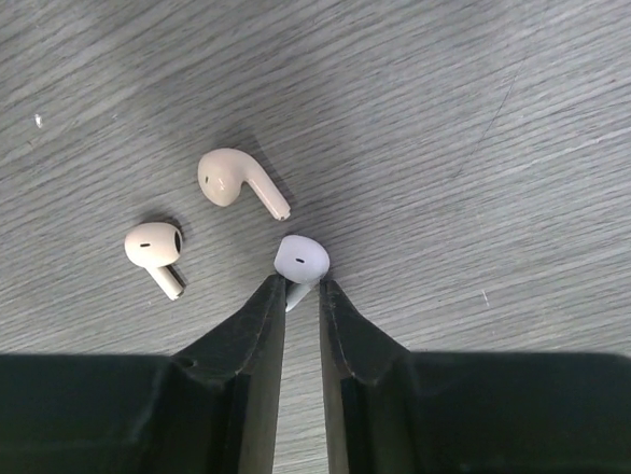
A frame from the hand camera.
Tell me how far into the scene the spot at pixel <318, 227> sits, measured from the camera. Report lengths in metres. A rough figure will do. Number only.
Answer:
0.14
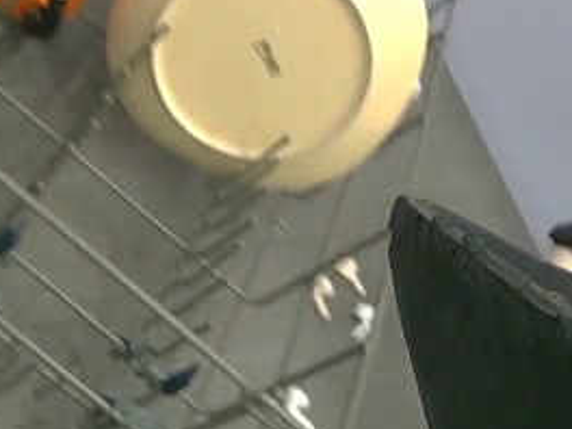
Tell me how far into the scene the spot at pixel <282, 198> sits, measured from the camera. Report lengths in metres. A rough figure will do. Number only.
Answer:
0.69
